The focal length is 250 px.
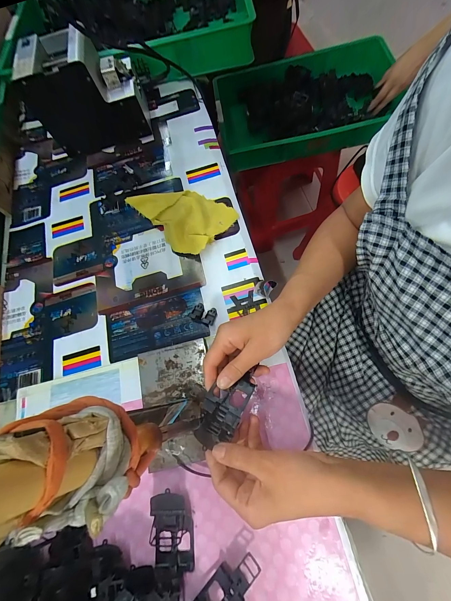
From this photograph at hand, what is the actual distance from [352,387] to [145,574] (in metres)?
0.36

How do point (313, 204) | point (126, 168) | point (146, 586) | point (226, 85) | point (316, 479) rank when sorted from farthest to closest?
point (313, 204)
point (226, 85)
point (126, 168)
point (146, 586)
point (316, 479)

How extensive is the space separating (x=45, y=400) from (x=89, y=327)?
0.12 m

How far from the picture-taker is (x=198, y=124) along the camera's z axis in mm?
520

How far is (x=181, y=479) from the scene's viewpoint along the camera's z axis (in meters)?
0.32

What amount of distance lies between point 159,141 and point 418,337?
0.55 m

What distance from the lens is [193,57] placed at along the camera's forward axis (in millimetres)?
488

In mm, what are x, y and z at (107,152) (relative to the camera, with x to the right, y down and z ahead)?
(-241, -305, 521)

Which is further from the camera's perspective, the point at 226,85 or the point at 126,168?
the point at 226,85

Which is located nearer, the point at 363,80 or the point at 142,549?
the point at 142,549

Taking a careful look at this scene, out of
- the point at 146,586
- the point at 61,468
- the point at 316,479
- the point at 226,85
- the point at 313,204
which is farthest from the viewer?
the point at 313,204

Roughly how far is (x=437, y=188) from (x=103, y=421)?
28.7 centimetres

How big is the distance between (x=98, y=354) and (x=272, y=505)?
0.30m

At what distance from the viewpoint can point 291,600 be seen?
0.884ft

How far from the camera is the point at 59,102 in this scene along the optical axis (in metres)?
0.42

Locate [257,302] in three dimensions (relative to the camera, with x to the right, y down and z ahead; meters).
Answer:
(0.049, 0.002, 0.380)

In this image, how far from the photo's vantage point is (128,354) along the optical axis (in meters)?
0.38

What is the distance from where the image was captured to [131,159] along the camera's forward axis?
0.50 m

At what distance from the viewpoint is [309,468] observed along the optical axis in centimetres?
23.3

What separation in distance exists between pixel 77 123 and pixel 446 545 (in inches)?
29.15

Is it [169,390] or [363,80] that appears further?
[363,80]

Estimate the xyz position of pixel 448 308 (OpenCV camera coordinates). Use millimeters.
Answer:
(201, 7, 224)

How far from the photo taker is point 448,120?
177 mm
